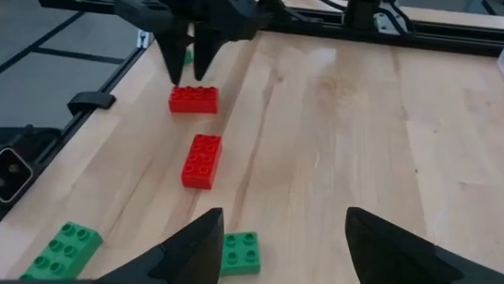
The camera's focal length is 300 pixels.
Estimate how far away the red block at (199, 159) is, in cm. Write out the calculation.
Actual size ≈ 3.4 cm
Endpoints: (187, 157), (217, 164)
Apparent size = √((217 − 187)² + (164 − 157)²) = 31 px
Distance from the camera = focal length × actual size ÷ apparent size = 300 × 3.4 ÷ 31 = 32.9 cm
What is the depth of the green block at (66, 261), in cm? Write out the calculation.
Actual size ≈ 3.6 cm
Endpoints: (47, 245), (79, 272)
Apparent size = √((79 − 47)² + (272 − 245)²) = 42 px
Distance from the camera = focal length × actual size ÷ apparent size = 300 × 3.6 ÷ 42 = 25.7 cm
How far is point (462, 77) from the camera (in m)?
0.470
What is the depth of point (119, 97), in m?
0.423
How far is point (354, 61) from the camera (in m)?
0.496
